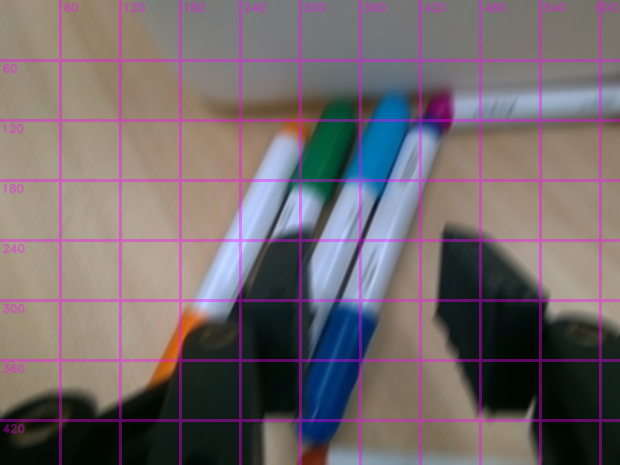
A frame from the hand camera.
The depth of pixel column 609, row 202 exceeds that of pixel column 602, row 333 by 0.11 meters.
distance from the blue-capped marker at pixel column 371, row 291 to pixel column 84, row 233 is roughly 0.12 meters
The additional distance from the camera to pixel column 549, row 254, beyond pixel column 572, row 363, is 0.11 meters.
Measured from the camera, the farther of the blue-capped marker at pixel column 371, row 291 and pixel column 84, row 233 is pixel column 84, row 233.
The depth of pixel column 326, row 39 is 0.15 meters.
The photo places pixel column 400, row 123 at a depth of 0.18 meters.
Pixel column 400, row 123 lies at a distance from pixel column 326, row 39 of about 0.05 meters.
